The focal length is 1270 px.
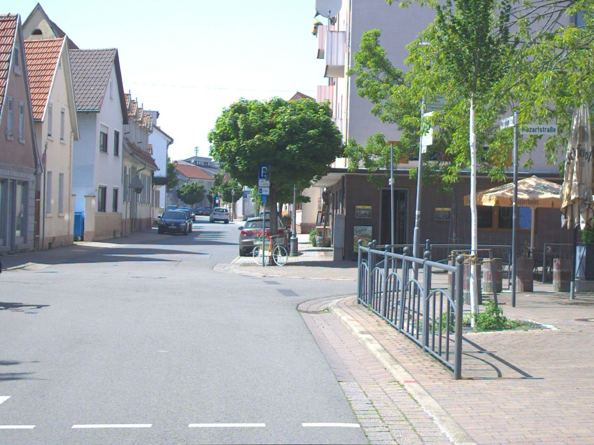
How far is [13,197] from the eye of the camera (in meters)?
40.0

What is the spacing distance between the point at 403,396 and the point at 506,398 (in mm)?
845

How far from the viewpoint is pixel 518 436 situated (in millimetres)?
8285

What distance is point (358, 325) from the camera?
16544mm

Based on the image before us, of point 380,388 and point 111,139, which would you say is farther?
point 111,139

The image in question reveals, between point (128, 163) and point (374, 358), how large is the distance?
51843 mm

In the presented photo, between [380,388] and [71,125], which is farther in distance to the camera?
[71,125]

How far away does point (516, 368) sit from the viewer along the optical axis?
37.9ft

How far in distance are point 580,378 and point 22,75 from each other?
103 ft

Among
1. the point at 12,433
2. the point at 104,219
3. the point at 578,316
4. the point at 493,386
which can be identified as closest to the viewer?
the point at 12,433

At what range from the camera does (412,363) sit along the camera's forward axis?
1211 cm

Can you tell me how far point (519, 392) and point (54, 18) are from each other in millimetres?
60402

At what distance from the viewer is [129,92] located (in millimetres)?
63670

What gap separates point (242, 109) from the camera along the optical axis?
1515 inches

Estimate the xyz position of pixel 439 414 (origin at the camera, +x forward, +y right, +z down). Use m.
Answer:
(9.10, 1.02, 1.36)

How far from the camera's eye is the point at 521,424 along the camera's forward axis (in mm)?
8608

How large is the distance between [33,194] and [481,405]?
3513 centimetres

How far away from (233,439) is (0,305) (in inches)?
523

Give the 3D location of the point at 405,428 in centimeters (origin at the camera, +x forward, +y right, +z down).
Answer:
(860, 73, 138)

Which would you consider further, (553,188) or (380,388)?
(553,188)

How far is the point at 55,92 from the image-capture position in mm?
45317

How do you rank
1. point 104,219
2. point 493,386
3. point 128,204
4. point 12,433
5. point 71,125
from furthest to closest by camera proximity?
1. point 128,204
2. point 104,219
3. point 71,125
4. point 493,386
5. point 12,433

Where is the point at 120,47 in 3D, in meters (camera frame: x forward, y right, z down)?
(61.33, -8.55, -8.41)
